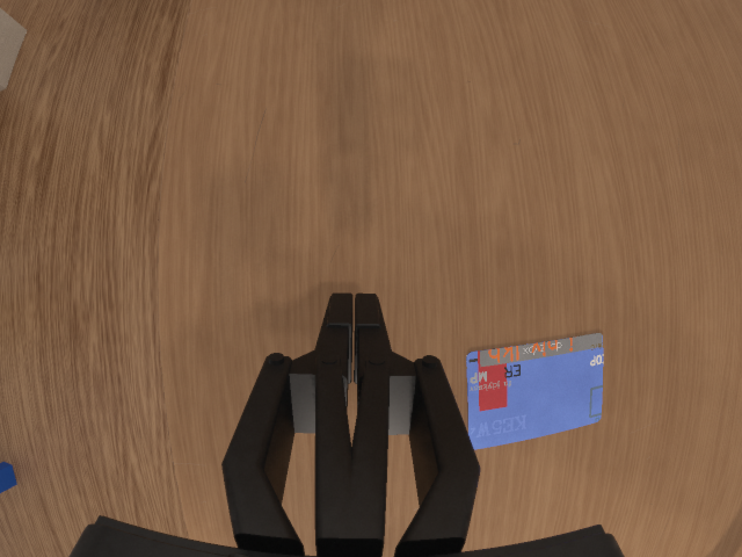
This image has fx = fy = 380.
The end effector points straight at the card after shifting 3.8 inches right and 1.8 inches down.
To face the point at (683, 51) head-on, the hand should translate 11.2 inches right and 7.5 inches up.
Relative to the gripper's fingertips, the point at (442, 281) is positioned 1.7 inches right, 0.3 inches up and 1.2 inches forward.
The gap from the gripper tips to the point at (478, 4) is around 8.5 inches.
